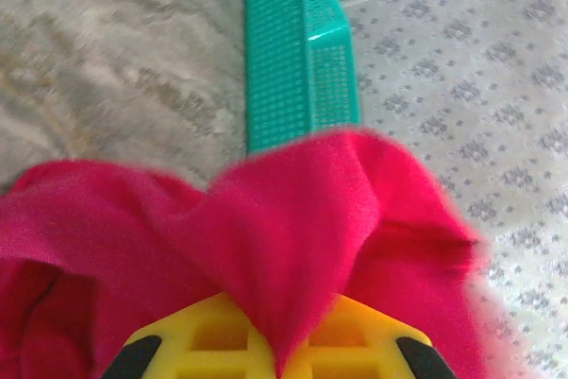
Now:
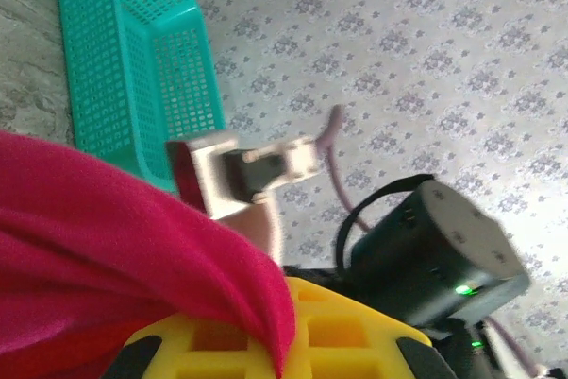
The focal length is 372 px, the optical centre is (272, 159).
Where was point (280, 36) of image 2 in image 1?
[421, 58]
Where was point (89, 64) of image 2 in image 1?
[271, 76]
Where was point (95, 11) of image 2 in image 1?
[283, 31]
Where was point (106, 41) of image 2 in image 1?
[291, 58]
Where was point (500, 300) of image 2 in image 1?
out of view
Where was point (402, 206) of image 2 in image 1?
moved
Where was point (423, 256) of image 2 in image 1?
moved
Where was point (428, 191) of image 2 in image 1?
moved
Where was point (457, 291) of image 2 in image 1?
out of view
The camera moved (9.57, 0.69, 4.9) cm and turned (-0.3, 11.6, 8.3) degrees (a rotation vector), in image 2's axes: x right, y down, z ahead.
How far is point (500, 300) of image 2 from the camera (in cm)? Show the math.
In image 1: out of view, so can't triangulate
Depth ≈ 18.3 cm
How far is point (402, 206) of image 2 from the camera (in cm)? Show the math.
In image 1: it moved, so can't triangulate
Depth ≈ 18.2 cm
